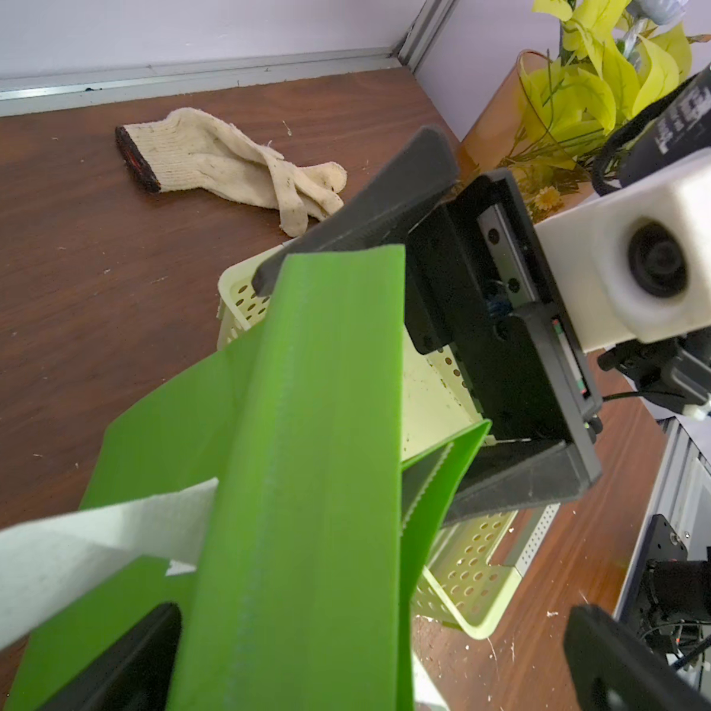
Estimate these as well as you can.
Q: To move the basket seen at <466, 588> farther from the middle of the picture, which way would it have to go, right or left? Answer in JSON.
A: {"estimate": "right"}
Q: After spinning the image a half circle, would the basket seen at <466, 588> lie left or right of centre? Answer in JSON.
A: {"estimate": "left"}
Q: To measure how far the cream knit glove seen at <186, 151> is from the gripper, holding the tape's zero end at the cream knit glove seen at <186, 151>, which way would the tape run as seen from the camera, left or right? Answer in JSON.
A: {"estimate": "right"}
Q: Suppose a fan blew on the cream knit glove seen at <186, 151> from the side that faces the centre of the picture. Which way would it get pushed, right or left? Answer in JSON.
A: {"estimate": "left"}
